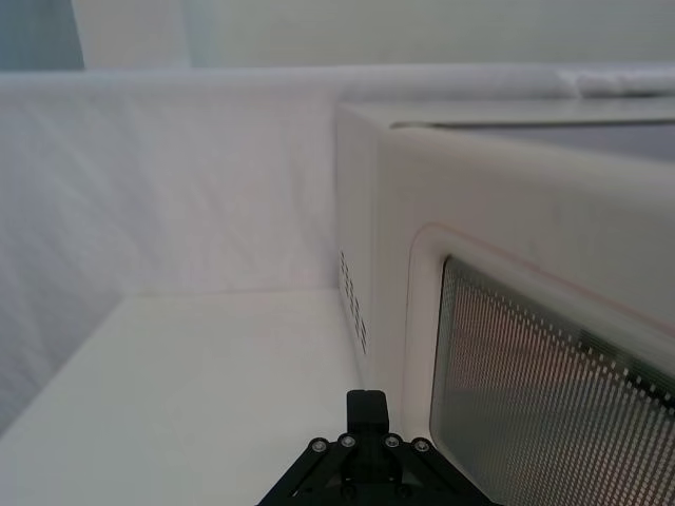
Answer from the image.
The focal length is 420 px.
> How far away from the viewer does point <574, 260> sit?
Around 13 centimeters.
> From the camera, how far is point <96, 322>?
Around 61 centimeters.
> Where along the depth axis is point <175, 72>, counting from the camera?
Around 49 centimeters.
> Now determine: point <96, 483> or point <168, 336>, which is farther from the camera?
Point <168, 336>.
> Report the depth value at point <212, 78>.
Around 49 centimeters.
